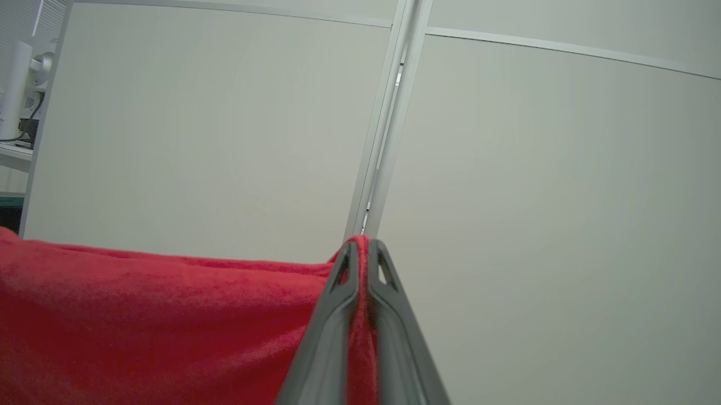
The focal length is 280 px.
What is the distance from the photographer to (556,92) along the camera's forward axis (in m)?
0.57

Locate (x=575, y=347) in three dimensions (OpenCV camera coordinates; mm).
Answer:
(432, 246, 541)

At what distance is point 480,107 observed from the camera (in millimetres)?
596

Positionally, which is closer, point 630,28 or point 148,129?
point 630,28

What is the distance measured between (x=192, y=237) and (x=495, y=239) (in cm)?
71.6

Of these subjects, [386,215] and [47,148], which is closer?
[386,215]

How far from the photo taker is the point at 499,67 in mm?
590

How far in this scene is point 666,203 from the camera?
1.709 ft

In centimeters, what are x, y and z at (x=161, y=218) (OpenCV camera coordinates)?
(-51.3, -1.4, 71.8)

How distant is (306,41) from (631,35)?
0.70 meters

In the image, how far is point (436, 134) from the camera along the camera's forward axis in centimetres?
61.3

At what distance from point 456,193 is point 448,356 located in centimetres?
35.0

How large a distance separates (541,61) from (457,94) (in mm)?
184

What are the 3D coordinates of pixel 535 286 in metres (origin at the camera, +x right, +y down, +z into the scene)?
(0.360, 0.127, 0.564)

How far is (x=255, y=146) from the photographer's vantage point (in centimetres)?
67.3

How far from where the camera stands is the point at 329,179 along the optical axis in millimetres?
642

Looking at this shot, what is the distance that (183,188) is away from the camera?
2.322 feet

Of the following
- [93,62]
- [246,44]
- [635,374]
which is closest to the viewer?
[635,374]

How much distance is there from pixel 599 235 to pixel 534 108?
29.0cm

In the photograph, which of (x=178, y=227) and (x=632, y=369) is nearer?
(x=632, y=369)

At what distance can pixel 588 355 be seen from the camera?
1.754 feet

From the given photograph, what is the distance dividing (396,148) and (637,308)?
579 millimetres

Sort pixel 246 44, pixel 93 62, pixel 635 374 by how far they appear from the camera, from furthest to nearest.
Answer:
pixel 93 62
pixel 246 44
pixel 635 374
